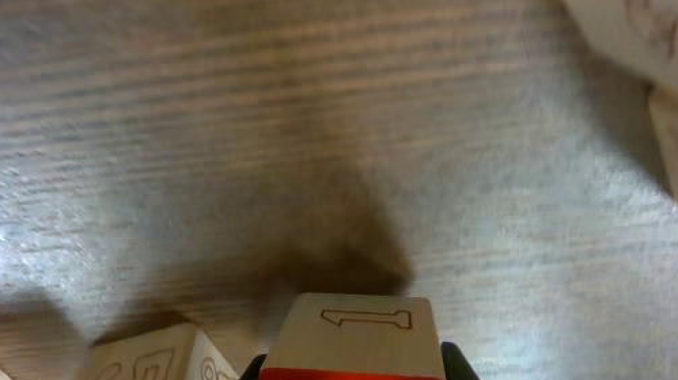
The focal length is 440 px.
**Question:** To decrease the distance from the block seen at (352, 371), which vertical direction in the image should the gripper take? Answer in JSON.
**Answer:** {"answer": "up"}

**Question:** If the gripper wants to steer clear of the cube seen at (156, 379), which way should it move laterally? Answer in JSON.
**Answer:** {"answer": "right"}

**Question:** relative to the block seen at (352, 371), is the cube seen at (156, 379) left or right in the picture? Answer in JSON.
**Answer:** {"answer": "left"}

